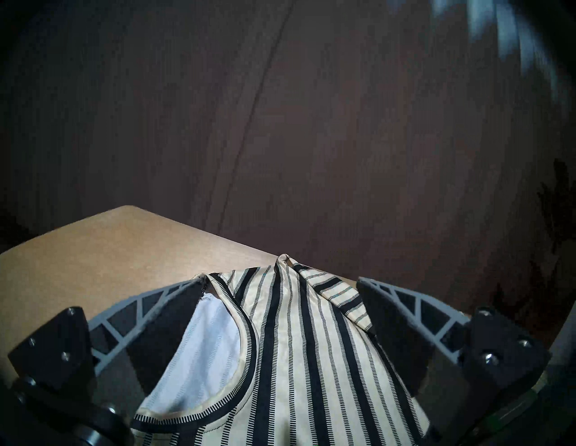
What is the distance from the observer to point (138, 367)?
6.1 cm

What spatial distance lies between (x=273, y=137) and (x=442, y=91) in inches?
30.86

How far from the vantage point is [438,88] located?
2.739 feet

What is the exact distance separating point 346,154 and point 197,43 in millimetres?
826

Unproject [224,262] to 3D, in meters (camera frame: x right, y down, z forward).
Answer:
(-0.112, 0.077, 0.405)

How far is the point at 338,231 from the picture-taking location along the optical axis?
1.010m

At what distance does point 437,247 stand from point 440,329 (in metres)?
1.171

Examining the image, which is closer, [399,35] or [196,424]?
[196,424]

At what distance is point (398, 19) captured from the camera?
776 mm

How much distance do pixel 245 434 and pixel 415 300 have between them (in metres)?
0.177

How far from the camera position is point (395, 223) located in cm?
98.6

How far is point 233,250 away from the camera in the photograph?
0.467 m

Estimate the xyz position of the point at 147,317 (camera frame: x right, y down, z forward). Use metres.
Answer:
(-0.048, 0.033, 0.070)

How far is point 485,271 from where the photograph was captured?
1016mm

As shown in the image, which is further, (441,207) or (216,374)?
(441,207)

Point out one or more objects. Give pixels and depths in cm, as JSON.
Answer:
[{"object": "round neckline", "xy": [246, 336], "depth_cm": 24.7}]

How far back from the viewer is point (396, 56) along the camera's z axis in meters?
0.818

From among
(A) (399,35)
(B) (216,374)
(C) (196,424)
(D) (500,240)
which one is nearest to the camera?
(C) (196,424)
